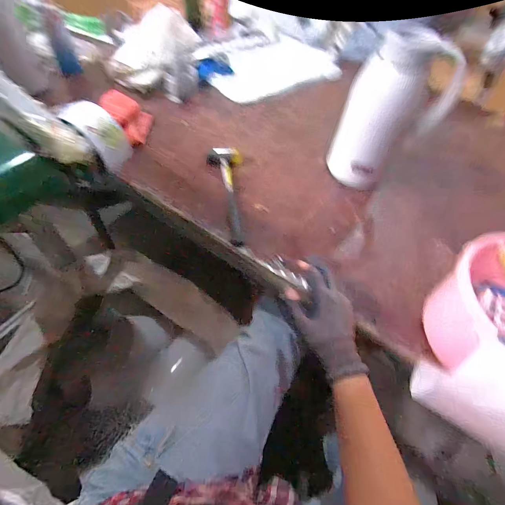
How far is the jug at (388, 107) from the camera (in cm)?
59.5
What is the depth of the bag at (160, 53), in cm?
81.6
